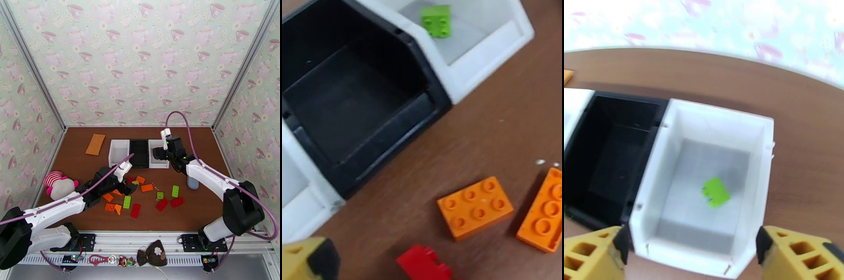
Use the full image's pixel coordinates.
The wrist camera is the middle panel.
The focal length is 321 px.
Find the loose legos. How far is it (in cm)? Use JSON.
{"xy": [474, 207], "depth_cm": 22.8}
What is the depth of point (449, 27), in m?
0.349
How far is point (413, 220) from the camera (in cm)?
24.0
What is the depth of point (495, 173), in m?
0.263
